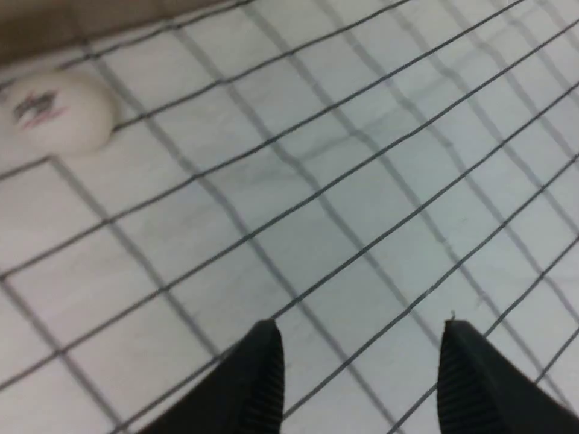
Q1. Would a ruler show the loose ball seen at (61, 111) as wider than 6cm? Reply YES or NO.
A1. NO.

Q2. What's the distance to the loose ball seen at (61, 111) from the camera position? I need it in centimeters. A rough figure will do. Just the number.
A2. 22

